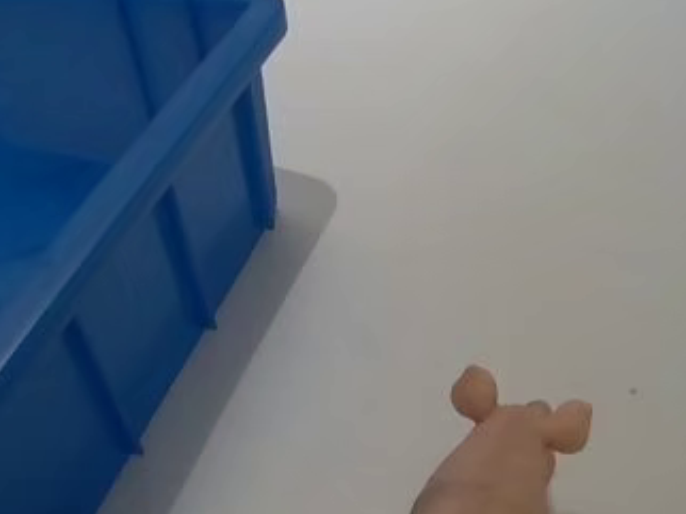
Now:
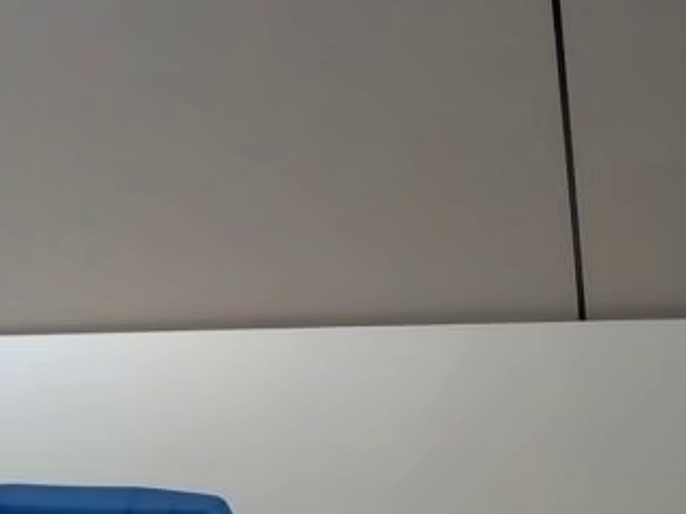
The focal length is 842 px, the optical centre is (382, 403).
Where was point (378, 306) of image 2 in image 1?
out of view
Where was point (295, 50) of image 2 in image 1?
out of view
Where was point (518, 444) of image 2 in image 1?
[642, 62]
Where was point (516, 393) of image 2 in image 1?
[639, 5]
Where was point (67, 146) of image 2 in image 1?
out of view
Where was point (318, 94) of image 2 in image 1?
out of view
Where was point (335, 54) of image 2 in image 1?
out of view
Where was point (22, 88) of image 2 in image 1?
out of view
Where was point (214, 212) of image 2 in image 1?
out of view
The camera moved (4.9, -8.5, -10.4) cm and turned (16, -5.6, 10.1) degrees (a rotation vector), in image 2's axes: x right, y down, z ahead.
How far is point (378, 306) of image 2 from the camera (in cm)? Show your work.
Match in image 1: out of view, so can't triangulate
Depth ≈ 60.0 cm
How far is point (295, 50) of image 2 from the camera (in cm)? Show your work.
Match in image 1: out of view, so can't triangulate
Depth ≈ 49.7 cm
